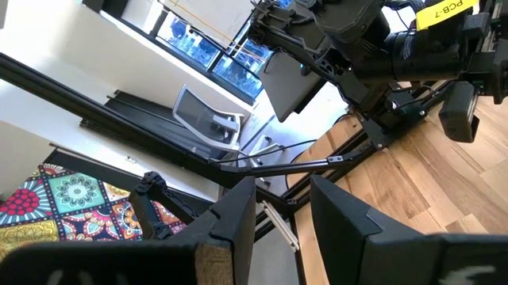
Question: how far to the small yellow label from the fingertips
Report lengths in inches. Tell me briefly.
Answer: Looks like 8.6 inches.

